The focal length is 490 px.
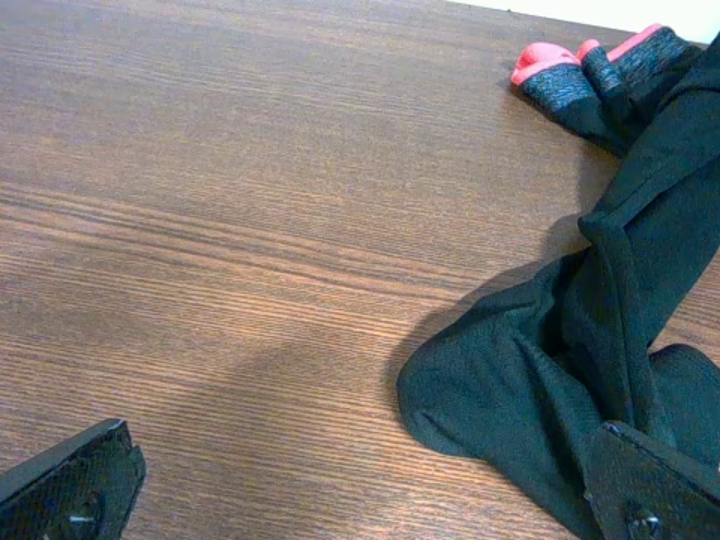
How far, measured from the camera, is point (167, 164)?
31.8cm

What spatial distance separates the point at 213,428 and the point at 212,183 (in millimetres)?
161

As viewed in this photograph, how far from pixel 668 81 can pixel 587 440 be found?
301 mm

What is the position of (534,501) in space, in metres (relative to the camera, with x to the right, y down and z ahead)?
(0.074, 0.099, 0.206)

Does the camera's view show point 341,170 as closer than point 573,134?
Yes

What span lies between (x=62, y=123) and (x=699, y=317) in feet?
1.407

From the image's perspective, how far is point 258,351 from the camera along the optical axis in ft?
0.784

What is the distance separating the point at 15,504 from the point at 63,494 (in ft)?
0.033

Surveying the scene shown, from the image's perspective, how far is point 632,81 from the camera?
39.4 cm

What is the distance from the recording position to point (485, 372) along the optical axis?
0.206 metres

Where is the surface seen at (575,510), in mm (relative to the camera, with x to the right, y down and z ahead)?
(85, 96, 192)

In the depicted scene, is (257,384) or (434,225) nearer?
(257,384)

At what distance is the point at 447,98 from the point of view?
1.333 feet

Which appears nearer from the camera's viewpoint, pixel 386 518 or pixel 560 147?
pixel 386 518

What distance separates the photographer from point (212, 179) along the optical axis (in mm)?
314

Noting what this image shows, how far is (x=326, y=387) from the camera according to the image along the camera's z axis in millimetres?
230

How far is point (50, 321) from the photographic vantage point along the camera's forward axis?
237 mm

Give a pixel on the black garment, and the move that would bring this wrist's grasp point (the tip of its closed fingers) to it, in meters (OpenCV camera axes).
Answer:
(591, 345), offset (0.102, -0.001, 0.118)
